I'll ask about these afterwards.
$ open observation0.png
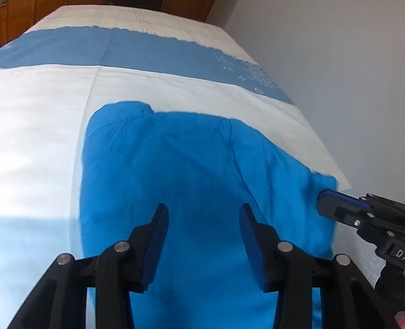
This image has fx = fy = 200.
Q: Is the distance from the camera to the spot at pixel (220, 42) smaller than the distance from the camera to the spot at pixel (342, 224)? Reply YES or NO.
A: NO
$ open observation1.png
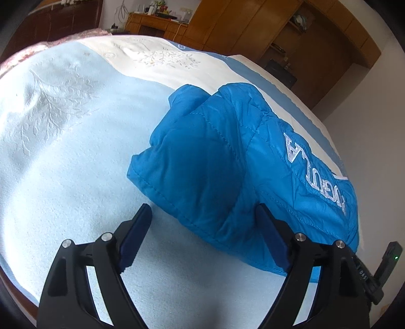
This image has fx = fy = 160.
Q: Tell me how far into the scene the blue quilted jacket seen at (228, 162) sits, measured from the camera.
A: Estimated at 5 in.
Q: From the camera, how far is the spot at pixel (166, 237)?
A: About 5 in.
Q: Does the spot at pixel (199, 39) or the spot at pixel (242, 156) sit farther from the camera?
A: The spot at pixel (199, 39) lies farther out.
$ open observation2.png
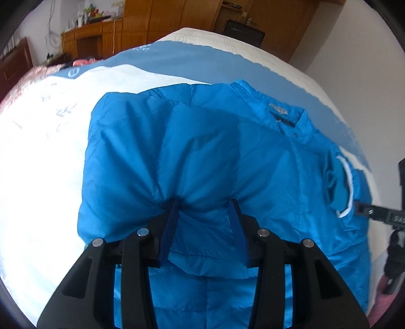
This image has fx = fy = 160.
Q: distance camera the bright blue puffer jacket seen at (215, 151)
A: The depth is 5 in.
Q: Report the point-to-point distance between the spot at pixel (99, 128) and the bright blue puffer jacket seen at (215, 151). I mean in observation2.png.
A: Straight line: 4 in.
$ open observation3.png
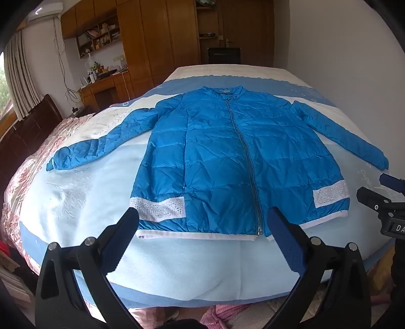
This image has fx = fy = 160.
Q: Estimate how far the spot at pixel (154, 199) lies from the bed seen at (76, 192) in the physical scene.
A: Looks like 10 in.
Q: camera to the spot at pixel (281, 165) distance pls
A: That's 11 in.
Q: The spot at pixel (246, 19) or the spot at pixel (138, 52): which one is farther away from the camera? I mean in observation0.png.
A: The spot at pixel (246, 19).
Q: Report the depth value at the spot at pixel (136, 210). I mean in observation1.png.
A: Its depth is about 5 in.
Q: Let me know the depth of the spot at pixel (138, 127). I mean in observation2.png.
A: Somewhere near 4 in.
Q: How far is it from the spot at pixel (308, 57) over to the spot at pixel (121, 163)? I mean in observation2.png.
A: Straight line: 99 in.
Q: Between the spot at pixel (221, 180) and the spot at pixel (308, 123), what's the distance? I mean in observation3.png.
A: Best guess: 15 in.
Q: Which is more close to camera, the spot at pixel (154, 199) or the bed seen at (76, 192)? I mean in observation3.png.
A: Looks like the spot at pixel (154, 199).
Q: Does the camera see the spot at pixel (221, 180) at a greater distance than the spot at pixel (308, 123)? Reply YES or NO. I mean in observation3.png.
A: NO
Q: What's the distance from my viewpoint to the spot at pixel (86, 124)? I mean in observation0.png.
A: Roughly 11 in.
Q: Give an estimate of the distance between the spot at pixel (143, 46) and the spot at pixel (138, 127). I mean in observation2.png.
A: About 15 in, straight-line.
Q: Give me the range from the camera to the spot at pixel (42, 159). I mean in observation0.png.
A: Maybe 8 in.
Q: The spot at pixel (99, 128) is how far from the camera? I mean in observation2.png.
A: It's about 4 in away.
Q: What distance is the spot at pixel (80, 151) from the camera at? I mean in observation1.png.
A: 5 in.
